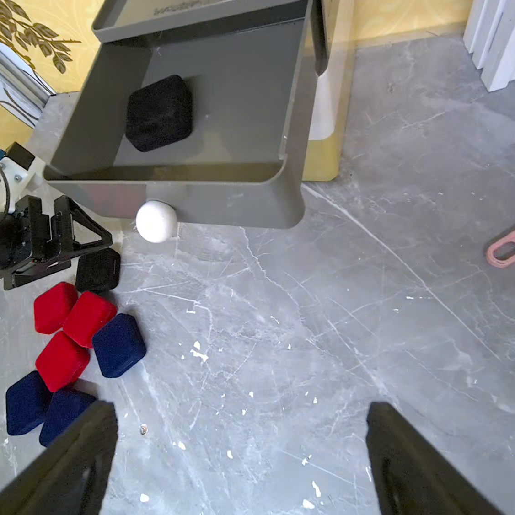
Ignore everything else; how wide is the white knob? roughly 2.9 cm
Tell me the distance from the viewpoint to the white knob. roughly 21.6 cm
